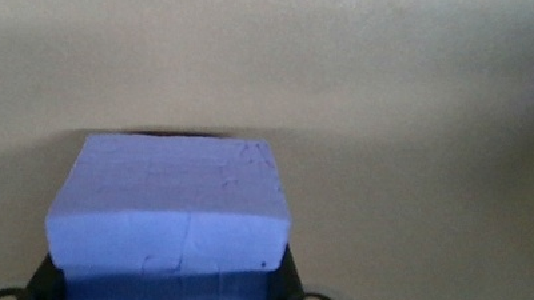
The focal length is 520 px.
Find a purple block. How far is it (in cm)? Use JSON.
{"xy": [146, 204], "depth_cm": 13.1}
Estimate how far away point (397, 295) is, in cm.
22.6
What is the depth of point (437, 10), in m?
0.207
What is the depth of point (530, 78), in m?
0.216
